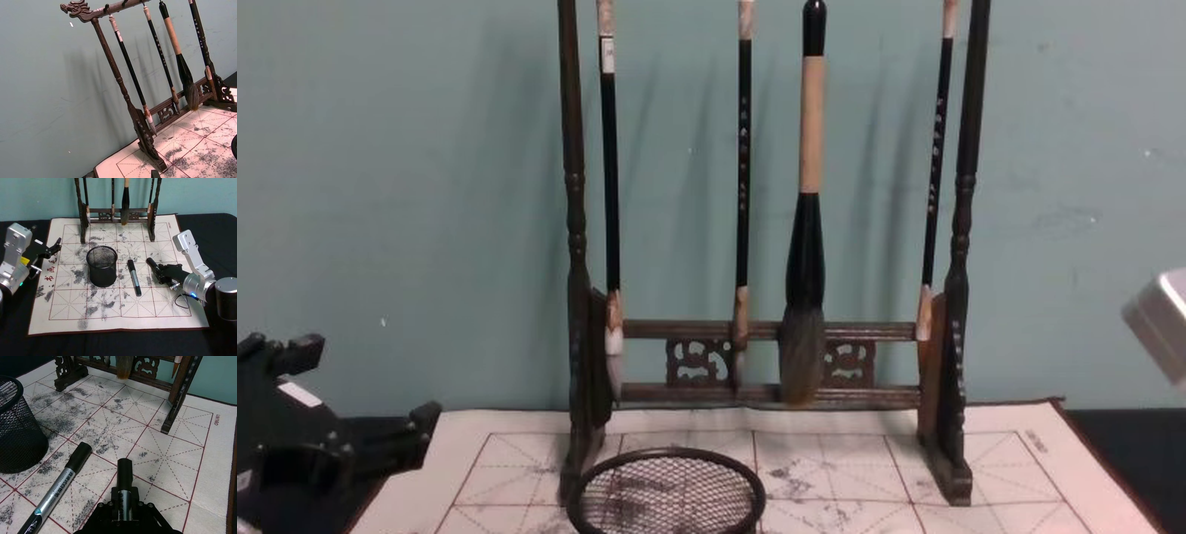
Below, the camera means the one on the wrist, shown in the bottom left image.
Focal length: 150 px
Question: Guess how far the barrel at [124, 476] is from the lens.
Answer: 16.4cm

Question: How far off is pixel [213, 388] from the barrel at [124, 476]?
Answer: 30.2cm

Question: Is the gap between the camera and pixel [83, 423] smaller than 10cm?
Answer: no

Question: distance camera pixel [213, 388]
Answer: 31.8cm

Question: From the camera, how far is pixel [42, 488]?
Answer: 19.2cm

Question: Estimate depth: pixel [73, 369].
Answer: 33.8cm

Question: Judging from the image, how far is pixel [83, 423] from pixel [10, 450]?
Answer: 12.4cm

